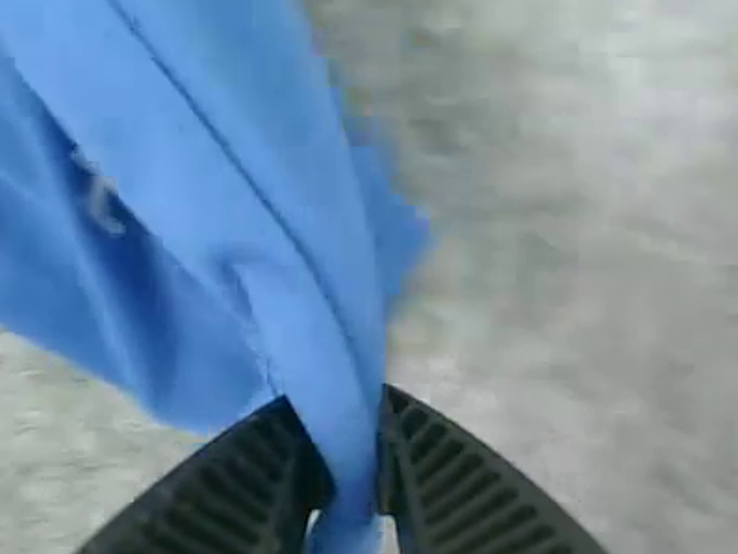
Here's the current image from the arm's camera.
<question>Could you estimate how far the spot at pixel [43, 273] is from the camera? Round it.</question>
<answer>21 cm</answer>
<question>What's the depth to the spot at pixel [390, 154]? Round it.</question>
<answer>23 cm</answer>
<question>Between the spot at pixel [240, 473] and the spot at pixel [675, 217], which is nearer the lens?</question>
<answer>The spot at pixel [240, 473]</answer>
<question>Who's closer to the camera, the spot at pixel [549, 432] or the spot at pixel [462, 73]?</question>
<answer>The spot at pixel [462, 73]</answer>
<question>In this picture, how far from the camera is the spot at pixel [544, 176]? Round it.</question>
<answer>24 cm</answer>
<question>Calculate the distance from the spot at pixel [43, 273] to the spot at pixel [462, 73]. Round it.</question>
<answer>12 cm</answer>
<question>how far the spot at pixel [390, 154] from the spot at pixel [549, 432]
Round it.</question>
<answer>10 cm</answer>
